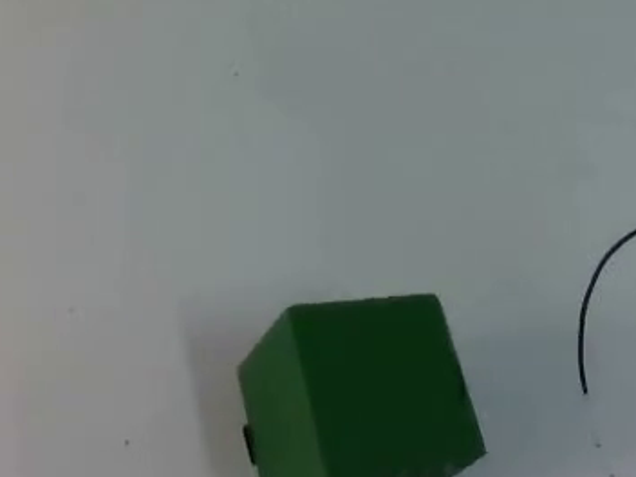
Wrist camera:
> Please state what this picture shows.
The picture shows a dark green, cube-like block against a plain, pale grey surface, with a thin black curved line at the right.
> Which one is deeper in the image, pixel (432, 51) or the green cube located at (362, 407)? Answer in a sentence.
Pixel (432, 51) is farther.
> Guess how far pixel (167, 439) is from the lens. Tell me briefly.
Estimated at 0.340 meters.
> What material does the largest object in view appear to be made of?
Possibly painted wood or plastic
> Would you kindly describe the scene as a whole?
A dark green block with flat faces appears at the bottom of the view, partly cut off by the lower edge. The pale grey surface around it is mostly bare, with a few small dark specks. A thin, black, curved strand enters from the right edge.
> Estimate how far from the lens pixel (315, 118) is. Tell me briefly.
Close to 0.420 meters.
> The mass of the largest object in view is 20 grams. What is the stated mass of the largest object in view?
20 grams
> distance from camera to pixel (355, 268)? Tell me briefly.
Maybe 0.393 meters.
